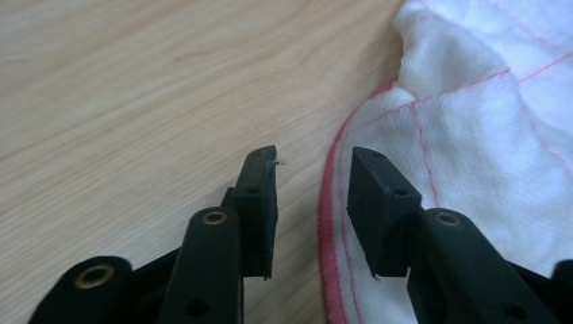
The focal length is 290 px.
At what distance from the camera does the surface at (347, 23) appear?
[A] 17.6cm [B] 6.9cm [C] 28.2cm [D] 11.0cm
Answer: A
Please report the distance between the lens and the cloth at (473, 135).
[A] 11.2cm [B] 19.2cm [C] 6.5cm
Answer: A
Report the depth value at the surface at (211, 151).
[A] 113.5cm [B] 13.8cm [C] 56.2cm [D] 27.9cm
Answer: B
What's the distance to the surface at (345, 85) from the camera position?
[A] 24.6cm [B] 39.2cm [C] 9.7cm [D] 15.4cm
Answer: D
